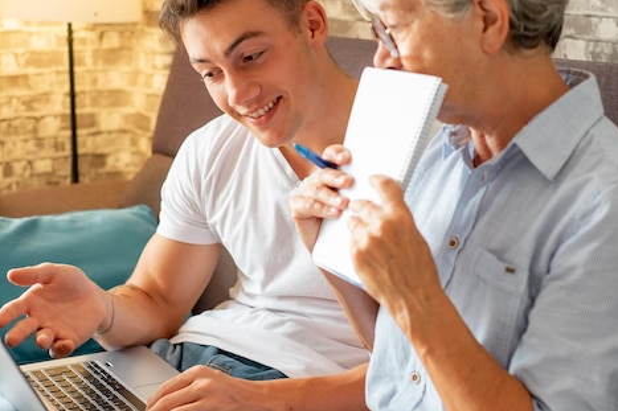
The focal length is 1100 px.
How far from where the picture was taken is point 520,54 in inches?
48.4

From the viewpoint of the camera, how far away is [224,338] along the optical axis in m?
1.89

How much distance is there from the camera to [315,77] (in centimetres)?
182

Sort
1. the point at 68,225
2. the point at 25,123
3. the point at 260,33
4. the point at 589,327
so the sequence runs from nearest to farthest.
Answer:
1. the point at 589,327
2. the point at 260,33
3. the point at 68,225
4. the point at 25,123

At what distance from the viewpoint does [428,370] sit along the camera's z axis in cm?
115

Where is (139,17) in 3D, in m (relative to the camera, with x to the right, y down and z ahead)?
(-0.51, -0.57, 3.34)

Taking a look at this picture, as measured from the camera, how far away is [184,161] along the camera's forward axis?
2027mm

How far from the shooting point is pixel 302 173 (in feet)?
6.25

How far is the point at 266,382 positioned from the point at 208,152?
0.52m

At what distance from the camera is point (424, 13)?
1200mm

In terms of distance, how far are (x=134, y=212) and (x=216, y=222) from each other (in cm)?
65

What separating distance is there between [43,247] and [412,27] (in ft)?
4.46

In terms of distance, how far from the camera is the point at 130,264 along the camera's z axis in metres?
2.40

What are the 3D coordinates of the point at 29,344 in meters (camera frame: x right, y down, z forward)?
(-0.56, 0.28, 2.22)

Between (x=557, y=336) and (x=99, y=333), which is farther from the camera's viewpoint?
(x=99, y=333)

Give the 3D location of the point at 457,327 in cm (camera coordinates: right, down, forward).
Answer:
(15, 13, 113)

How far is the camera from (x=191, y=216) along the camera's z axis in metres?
2.00

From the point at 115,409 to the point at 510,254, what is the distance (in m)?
0.74

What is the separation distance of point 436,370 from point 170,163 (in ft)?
5.62

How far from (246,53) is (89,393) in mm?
592

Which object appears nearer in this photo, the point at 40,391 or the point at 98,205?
the point at 40,391

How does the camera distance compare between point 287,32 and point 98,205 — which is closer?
point 287,32

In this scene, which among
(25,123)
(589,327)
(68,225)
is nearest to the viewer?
(589,327)
